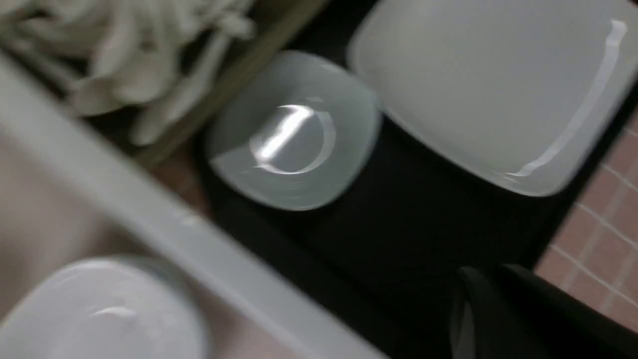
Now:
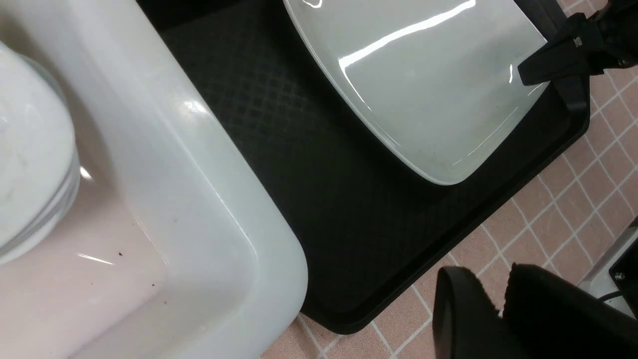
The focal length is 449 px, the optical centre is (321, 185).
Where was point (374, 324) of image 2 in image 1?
hidden
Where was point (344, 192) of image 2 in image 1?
[433, 230]
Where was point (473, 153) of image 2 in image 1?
[546, 133]
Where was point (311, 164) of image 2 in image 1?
[393, 218]
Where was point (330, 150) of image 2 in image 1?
[405, 197]
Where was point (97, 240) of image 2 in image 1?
out of view
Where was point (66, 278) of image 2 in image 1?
out of view
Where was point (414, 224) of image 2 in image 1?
[511, 232]
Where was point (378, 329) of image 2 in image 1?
hidden
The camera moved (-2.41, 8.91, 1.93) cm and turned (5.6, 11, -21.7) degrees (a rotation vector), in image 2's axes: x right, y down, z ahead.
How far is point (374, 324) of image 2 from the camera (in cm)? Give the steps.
Same point in image 1: hidden, so can't triangulate
Depth by eye ≈ 35.3 cm
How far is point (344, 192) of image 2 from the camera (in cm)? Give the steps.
Same point in image 1: (433, 230)
Lens distortion: small
With the camera's turn undone = (433, 230) rotated by (-5.6, -11, 21.7) degrees = (315, 295)
Shift in y = 295 - 192 = 103 px
Pixels from centre = 295 - 185 = 110 px
Depth = (focal length × move down - pixels from centre × move ahead) / shift = (449 × 8.91 - 110 × 1.93) / 103 = (4000.59 - 212.3) / 103 = 3788.29 / 103 = 36.8 cm
